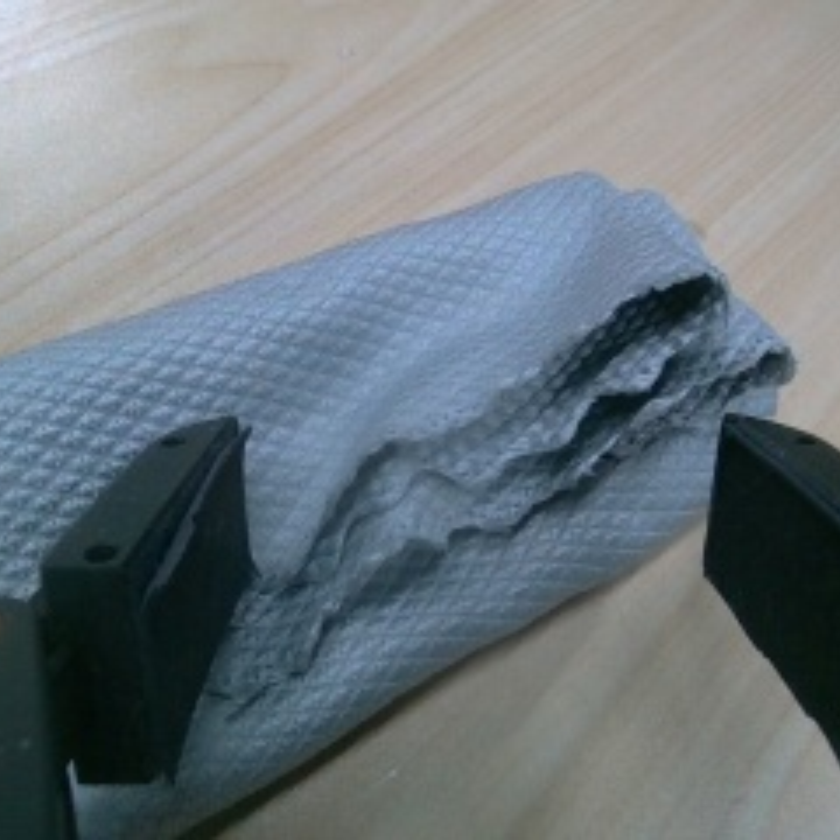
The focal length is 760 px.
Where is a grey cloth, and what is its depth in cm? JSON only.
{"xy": [365, 435], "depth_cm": 10.9}
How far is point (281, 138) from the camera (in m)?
0.153
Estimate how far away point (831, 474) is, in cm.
8.0
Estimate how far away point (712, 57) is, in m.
0.190
